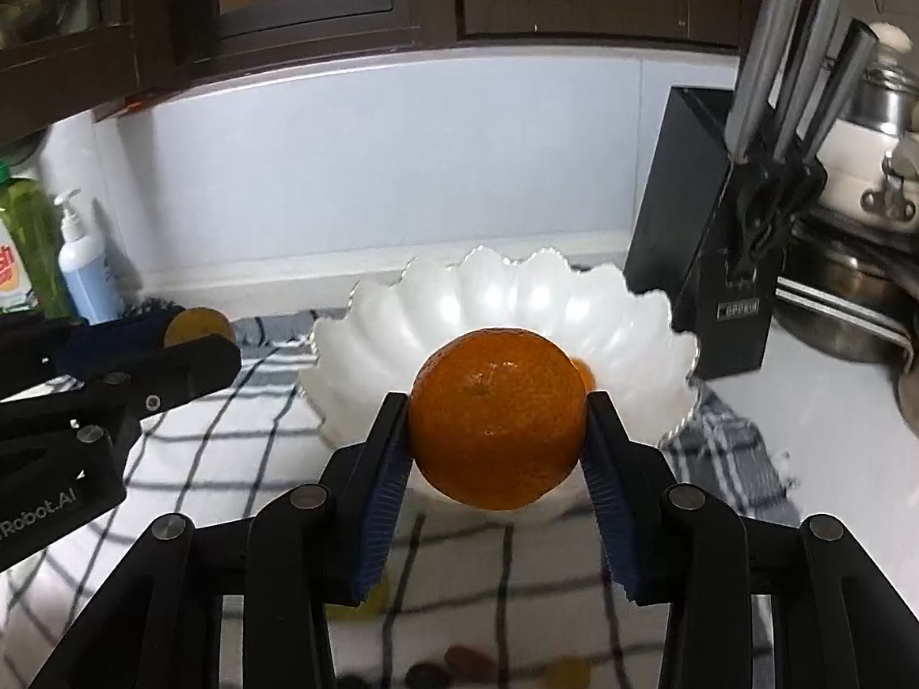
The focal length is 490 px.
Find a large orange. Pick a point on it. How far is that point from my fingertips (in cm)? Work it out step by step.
Where the fingertips would meet: at (500, 407), depth: about 12.9 cm
Large orange: at (499, 397), depth: about 10.4 cm
Forward = object depth - fingertip depth = 10.4 - 12.9 = -2.5 cm
Right of the fingertips: about 0.0 cm
Down from the fingertips: about -0.9 cm
Total distance = sqrt(forward^2 + right^2 + down^2) = sqrt((-2.5)^2 + 0.0^2 + (-0.9)^2) = 2.7 cm
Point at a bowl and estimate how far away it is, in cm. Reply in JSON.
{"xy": [372, 351], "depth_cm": 39.7}
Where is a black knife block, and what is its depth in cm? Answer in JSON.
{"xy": [685, 240], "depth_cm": 36.1}
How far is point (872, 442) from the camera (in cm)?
29.8
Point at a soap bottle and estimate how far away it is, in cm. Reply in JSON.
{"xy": [82, 258], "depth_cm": 38.6}
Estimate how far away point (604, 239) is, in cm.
52.6
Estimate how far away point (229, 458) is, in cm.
32.0
